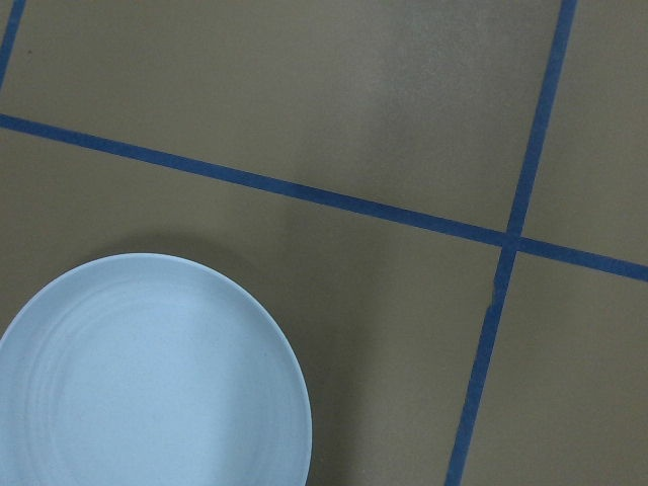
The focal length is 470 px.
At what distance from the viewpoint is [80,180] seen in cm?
34.5

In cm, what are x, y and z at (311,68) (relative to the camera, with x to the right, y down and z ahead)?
(-1.0, -12.3, 33.4)

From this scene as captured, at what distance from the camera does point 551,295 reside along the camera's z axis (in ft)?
1.02

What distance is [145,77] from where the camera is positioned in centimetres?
34.5

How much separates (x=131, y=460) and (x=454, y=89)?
34.1 cm

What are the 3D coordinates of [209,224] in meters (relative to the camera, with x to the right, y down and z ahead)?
(-0.083, -0.012, 0.336)

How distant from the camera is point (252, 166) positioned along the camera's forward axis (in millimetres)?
334

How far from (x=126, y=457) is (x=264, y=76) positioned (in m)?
0.29

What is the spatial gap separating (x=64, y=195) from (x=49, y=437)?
0.566ft

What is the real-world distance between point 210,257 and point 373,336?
0.420ft

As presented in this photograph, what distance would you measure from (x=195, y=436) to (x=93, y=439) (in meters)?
0.07

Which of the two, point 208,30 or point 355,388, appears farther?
point 208,30

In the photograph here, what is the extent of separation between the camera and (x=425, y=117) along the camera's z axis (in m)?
0.32

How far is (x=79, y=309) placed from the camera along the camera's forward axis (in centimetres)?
32.4

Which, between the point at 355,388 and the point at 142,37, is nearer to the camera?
the point at 355,388

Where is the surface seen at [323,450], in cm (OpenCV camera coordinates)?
(-0.1, 14.4, 32.2)

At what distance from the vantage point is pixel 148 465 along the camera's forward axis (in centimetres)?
32.5

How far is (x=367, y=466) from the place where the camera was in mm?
318

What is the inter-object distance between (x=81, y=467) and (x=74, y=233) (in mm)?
166

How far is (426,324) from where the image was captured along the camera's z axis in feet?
1.04

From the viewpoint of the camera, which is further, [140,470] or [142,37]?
[142,37]
